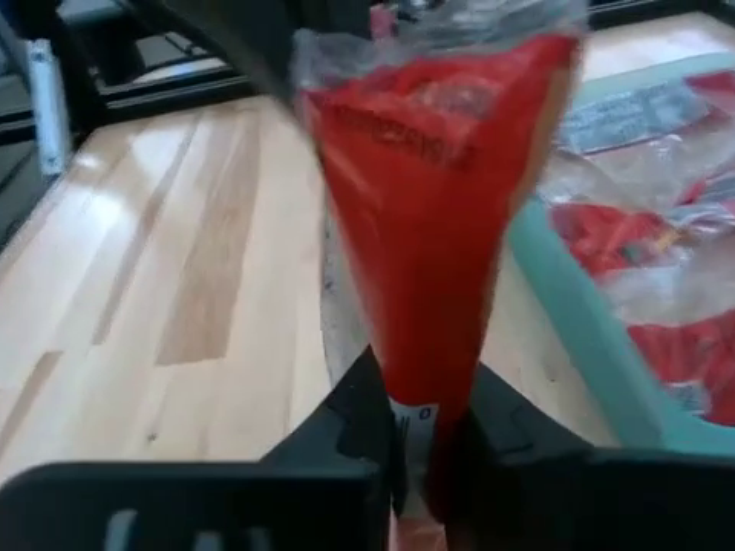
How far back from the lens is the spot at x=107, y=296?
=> 0.368 m or so.
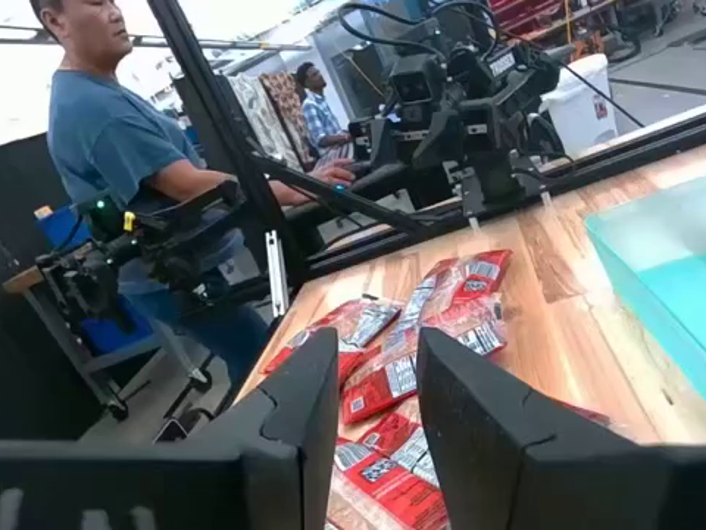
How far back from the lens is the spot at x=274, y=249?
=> 0.816 m or so.
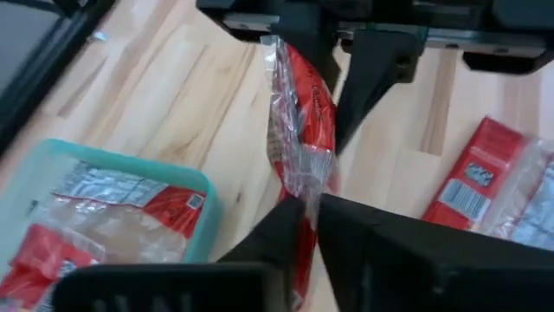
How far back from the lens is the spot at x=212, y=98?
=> 0.340 m or so.
